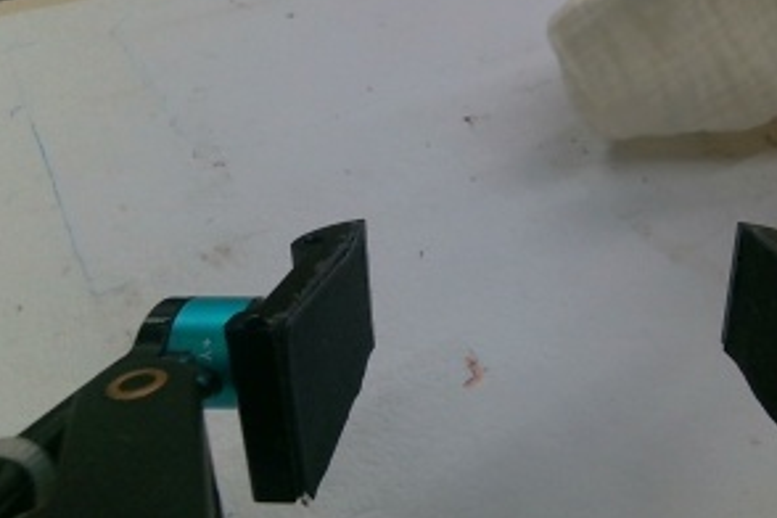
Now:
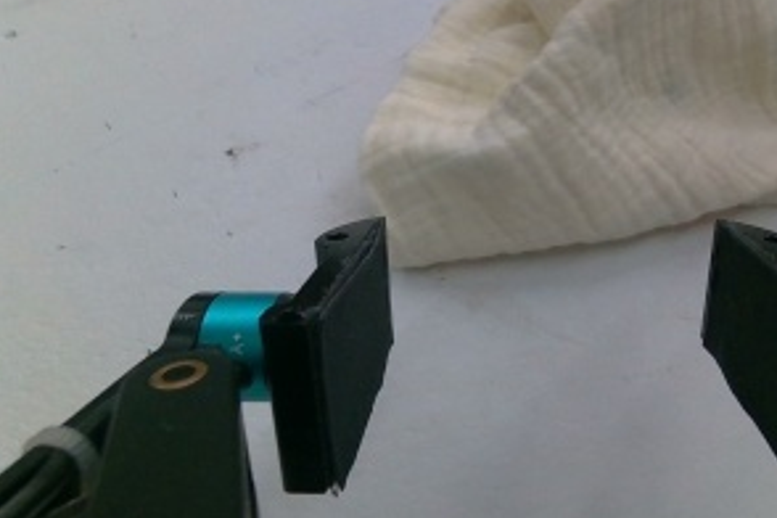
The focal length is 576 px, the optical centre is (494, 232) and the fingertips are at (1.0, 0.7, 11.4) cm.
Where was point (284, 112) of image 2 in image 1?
[506, 93]
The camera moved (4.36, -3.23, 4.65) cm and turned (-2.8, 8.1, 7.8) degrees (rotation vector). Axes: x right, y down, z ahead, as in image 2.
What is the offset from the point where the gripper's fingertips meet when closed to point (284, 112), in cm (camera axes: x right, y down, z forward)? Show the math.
In image 1: (506, 93)
Lens distortion: small
Without the rotation = (506, 93) rotated by (2.8, -8.1, -7.8) degrees = (403, 67)
Disparity in x = 403 - 284 = 119 px
Pixels from centre = 403 - 494 = -91 px
Depth = (focal length * move right - pixels from centre * move ahead) / disparity = (576 * 4.36 - (-91) * 4.65) / 119 = (2511.36 - (-423.15)) / 119 = 2934.51 / 119 = 24.7 cm
Right of the camera ≈ -9.1 cm
Down from the camera ≈ -5.2 cm
Offset = (right, down, depth) - fingertips = (-9.1, -5.2, 24.7) - (1.0, 0.7, 11.4) = (-10.1, -5.9, 13.3) cm
If I closed now, would that point be between the fingertips? no
